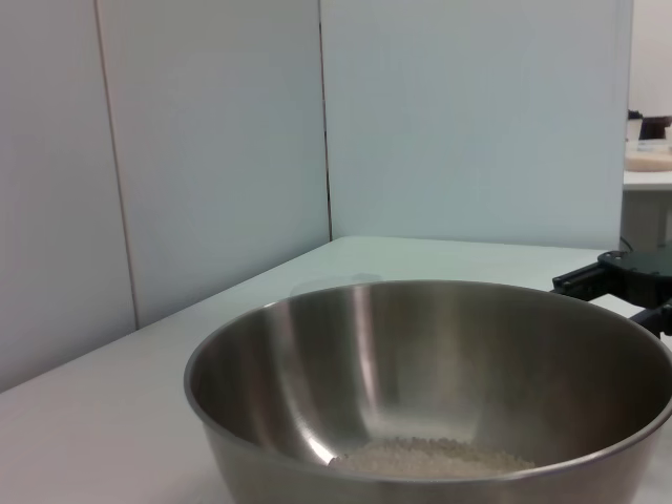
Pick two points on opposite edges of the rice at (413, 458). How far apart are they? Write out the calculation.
Actual size ≈ 10.5 cm
Edges: (335, 458), (522, 458)
Size in the image = 522 - 335 = 187 px
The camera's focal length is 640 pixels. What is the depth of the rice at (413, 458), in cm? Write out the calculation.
Depth = focal length · actual size / size in the image = 640 · 10.5 / 187 = 35.9 cm
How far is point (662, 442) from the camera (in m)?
0.373
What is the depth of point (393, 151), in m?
0.896
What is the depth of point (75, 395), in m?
0.481
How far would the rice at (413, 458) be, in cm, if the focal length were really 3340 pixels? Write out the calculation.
Depth = focal length · actual size / size in the image = 3340 · 10.5 / 187 = 187.5 cm
